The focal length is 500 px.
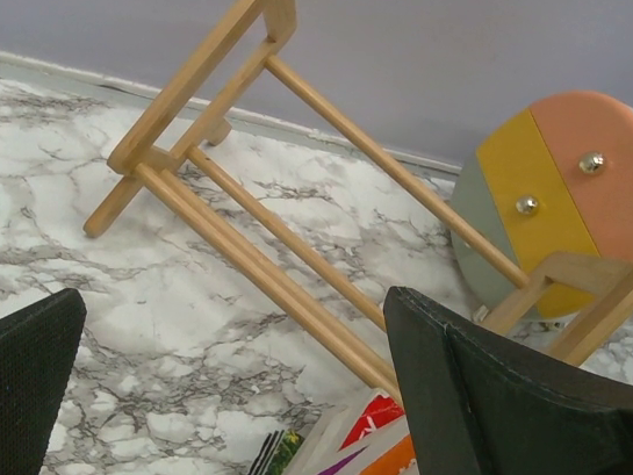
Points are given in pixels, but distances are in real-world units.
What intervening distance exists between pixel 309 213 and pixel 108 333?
0.269 meters

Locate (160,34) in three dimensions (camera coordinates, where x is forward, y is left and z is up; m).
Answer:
(0.506, 0.162, 0.212)

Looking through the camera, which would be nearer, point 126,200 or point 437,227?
point 126,200

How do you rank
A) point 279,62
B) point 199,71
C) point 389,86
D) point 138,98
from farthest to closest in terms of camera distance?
point 389,86, point 138,98, point 279,62, point 199,71

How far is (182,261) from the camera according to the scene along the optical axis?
1.555ft

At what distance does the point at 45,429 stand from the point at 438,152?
0.699 meters

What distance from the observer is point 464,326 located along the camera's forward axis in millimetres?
112

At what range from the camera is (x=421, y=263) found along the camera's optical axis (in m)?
0.637

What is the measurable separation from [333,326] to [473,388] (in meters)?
0.315

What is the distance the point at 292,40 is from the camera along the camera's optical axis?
54.2 centimetres

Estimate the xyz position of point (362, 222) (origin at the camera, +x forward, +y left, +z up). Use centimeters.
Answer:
(62.4, -5.4, 1.8)

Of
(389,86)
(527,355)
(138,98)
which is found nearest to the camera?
(527,355)

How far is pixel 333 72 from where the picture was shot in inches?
23.28

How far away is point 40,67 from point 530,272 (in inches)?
21.44

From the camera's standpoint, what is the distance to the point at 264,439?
16.91 inches

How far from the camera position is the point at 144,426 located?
38.5 centimetres

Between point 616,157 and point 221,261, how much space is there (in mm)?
383

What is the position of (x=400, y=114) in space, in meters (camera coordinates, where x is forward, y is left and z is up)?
(0.670, -0.106, 0.160)

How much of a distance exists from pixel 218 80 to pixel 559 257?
0.394 m

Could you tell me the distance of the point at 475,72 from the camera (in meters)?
0.626

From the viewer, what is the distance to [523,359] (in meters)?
0.095

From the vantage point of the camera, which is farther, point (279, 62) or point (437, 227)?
point (437, 227)

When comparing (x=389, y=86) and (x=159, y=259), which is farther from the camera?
(x=389, y=86)
